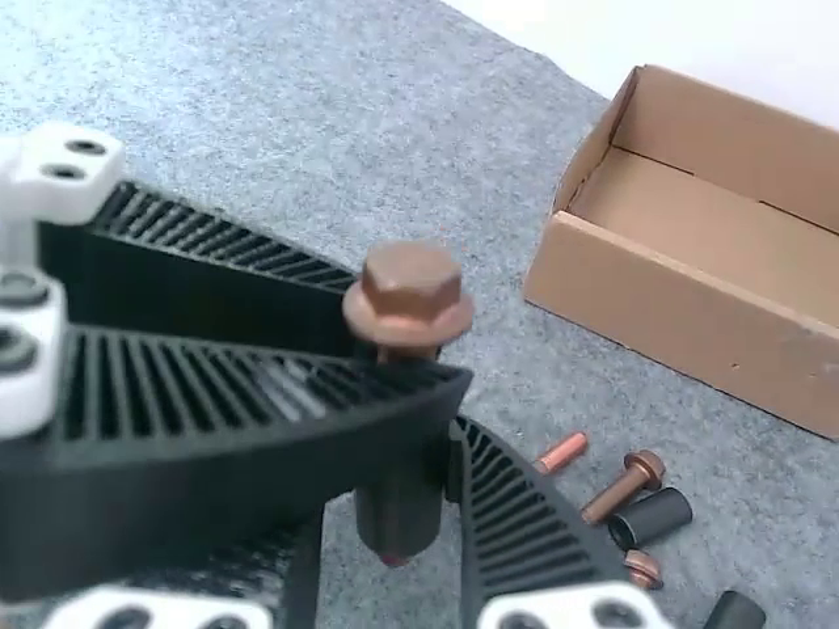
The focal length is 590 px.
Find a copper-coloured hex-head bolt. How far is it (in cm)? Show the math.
Position in the image: (645, 468)
Endpoints: (589, 502), (661, 460)
Apparent span = √((661 − 589)² + (502 − 460)²) = 83 px
True span ≈ 4.1 cm
Depth = focal length × true span / apparent span = 590 × 4.1 / 83 = 29.1 cm
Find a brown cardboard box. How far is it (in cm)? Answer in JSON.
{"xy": [688, 248], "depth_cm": 39.2}
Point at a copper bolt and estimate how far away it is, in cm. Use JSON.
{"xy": [572, 446], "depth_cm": 28.8}
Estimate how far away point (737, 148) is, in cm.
40.7
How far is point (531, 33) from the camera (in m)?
0.521
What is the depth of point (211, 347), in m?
0.087
